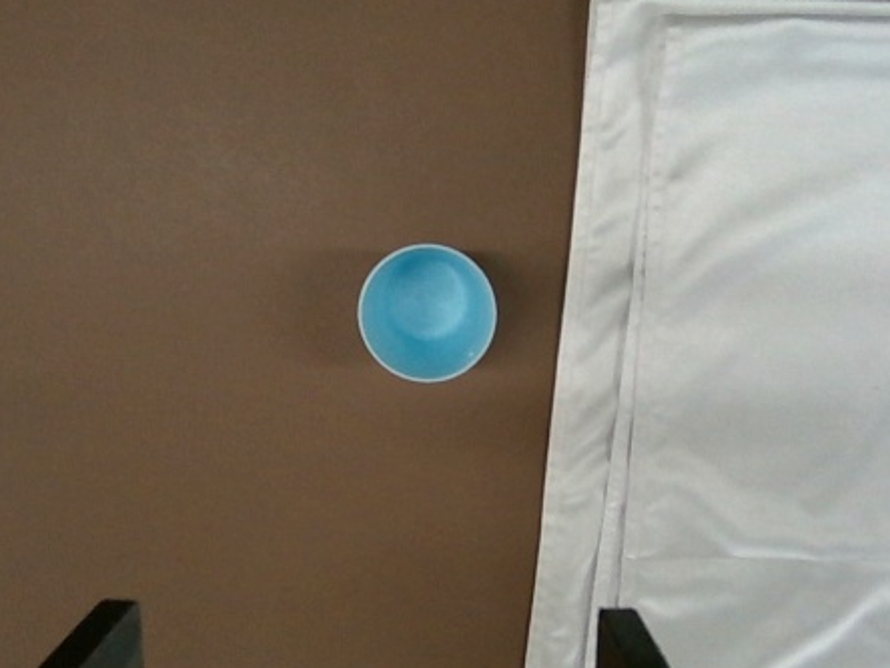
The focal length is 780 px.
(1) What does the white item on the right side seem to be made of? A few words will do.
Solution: Smooth, shiny fabric
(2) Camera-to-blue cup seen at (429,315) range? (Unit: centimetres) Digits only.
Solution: 51.0
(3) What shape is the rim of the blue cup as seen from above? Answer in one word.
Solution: Circle
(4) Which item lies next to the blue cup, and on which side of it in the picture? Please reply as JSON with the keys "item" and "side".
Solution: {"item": "white cloth", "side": "right"}
